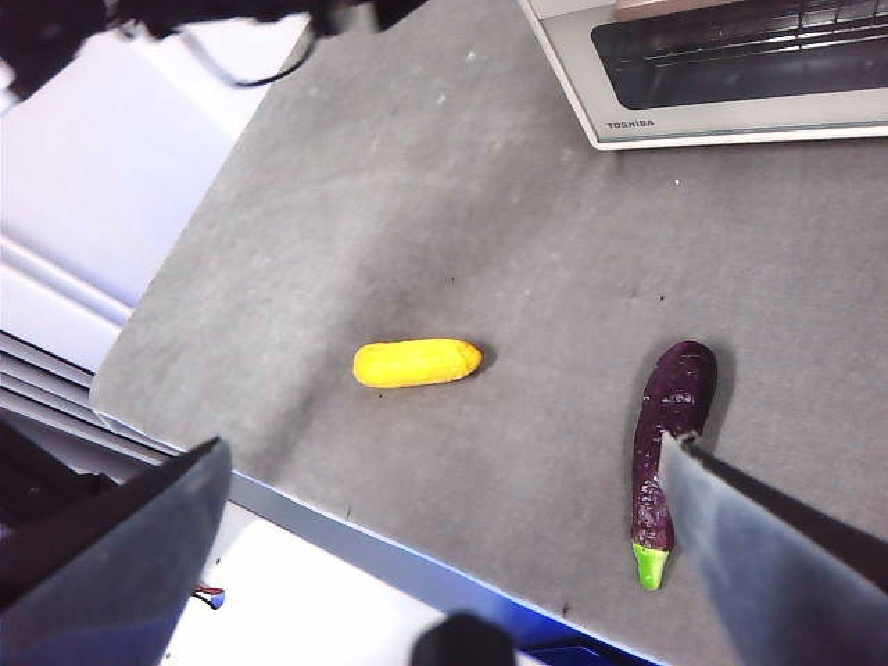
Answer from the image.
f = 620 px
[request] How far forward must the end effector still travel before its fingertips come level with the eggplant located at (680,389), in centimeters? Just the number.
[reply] 27.5
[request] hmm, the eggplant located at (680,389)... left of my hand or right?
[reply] right
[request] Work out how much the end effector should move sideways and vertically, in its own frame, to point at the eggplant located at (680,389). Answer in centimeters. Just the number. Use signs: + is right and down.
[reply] (15.7, 12.2)
